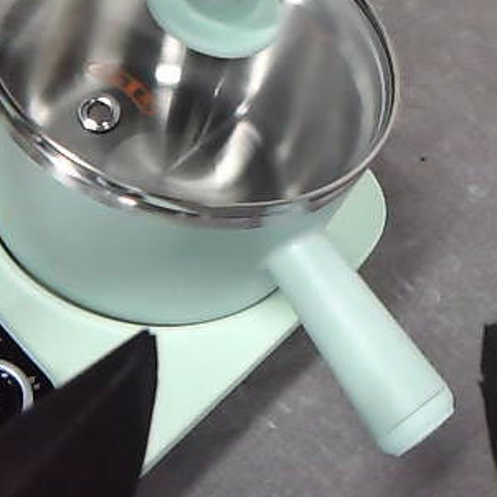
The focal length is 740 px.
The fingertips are 23.6cm off the table.
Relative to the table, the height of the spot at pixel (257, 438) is 0.0cm.
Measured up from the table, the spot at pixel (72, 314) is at 5.7cm.
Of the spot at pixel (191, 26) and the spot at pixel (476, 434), the spot at pixel (191, 26) is higher.
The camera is 34.5cm above the table.
